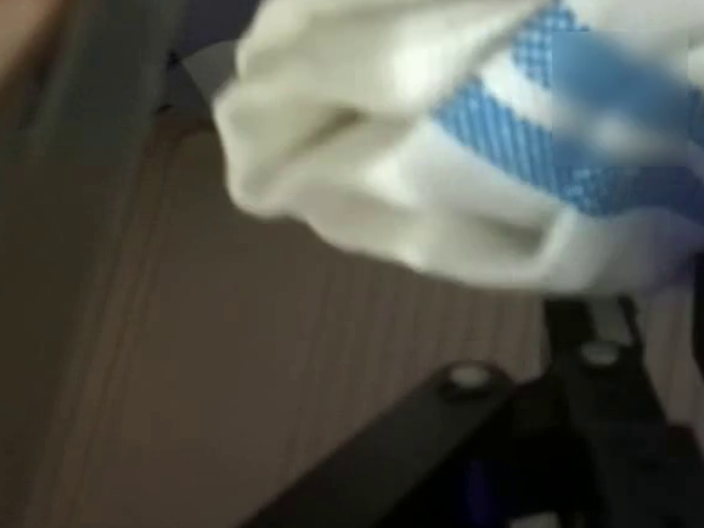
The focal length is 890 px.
**Question:** Please give distance of point (29, 237) from point (49, 88). Measure in centimeters.
**Answer:** 1.3 centimeters.

**Question:** How far back from the lens is point (29, 237) in centimeters?
**Answer:** 8.1 centimeters.

**Question:** Quick sanity check: point (6, 251) more than 3.4 centimeters out from the camera? Return a boolean.
**Answer:** True

**Question:** What's the z-distance of point (48, 247) from the camera in centimeters?
**Answer:** 8.4 centimeters.

**Question:** For point (324, 516) and point (617, 348), whose distance to the camera is larger?
**Answer:** Point (617, 348).

**Question:** What's the depth to point (22, 290) in centimeters?
**Answer:** 8.2 centimeters.

